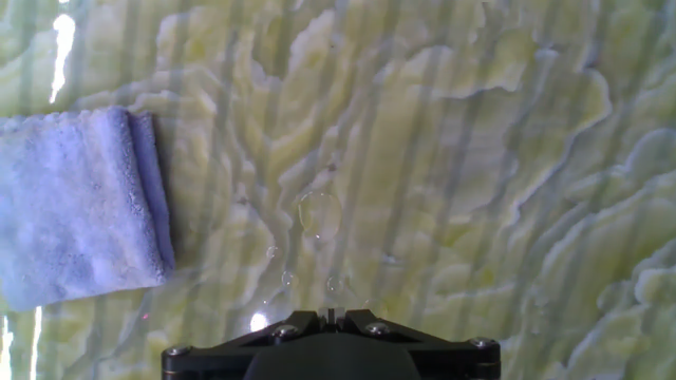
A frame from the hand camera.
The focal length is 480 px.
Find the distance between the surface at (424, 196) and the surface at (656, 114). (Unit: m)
about 0.196 metres

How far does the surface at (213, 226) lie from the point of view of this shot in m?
about 0.412 metres

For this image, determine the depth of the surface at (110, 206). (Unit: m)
about 0.376 metres

